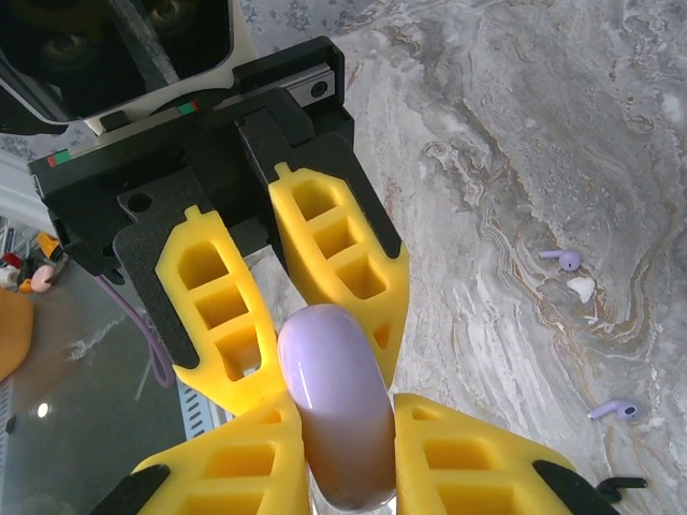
Question: Does the small lilac earbud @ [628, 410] lie more than 0.6 m away from the gripper's fingertips in a direct line? Return a boolean.
Answer: false

Question: Which way along the left-right axis of the frame is the hand from the small white scrap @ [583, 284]?
Answer: left

Question: If we drive the gripper forward 0.3 m, do the fingertips stop short of the point where they'd be even with the small white scrap? Return a boolean.
Answer: false

